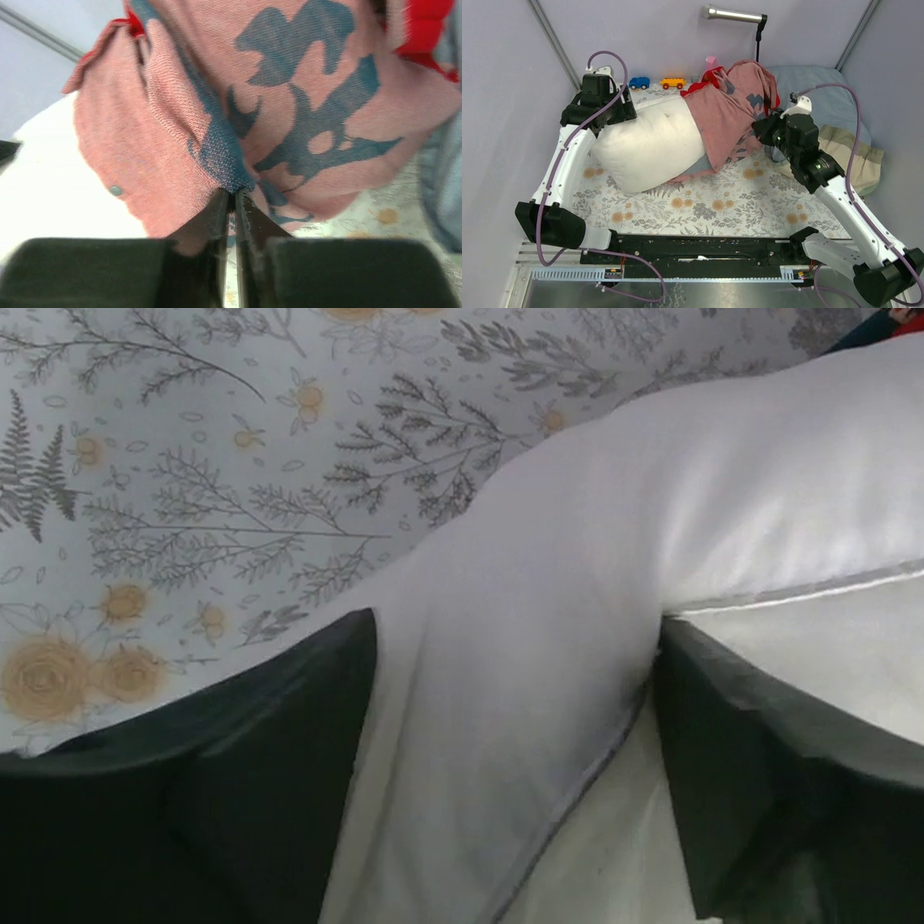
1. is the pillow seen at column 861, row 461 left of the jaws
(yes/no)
no
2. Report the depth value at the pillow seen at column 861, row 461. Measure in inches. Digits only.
6.3
